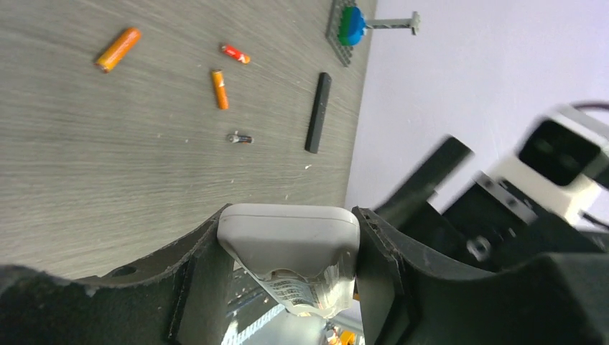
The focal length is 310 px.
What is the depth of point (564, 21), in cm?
69.2
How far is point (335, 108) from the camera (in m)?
0.685
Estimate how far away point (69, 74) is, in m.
0.214
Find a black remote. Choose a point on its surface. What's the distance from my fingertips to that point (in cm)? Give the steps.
Where the fingertips would meet: pixel (297, 211), depth ≈ 14.9 cm
Black remote: pixel (314, 136), depth ≈ 58.0 cm
Ahead = object depth − fingertip depth = 58.0 − 14.9 = 43.1 cm
Right of the fingertips ≈ 2.1 cm
Down from the fingertips ≈ -8.7 cm
Distance = √(ahead² + right² + down²) = √(43.1² + 2.1² + (-8.7)²) = 44.0 cm
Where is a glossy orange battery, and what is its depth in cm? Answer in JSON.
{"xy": [128, 39], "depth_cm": 23.8}
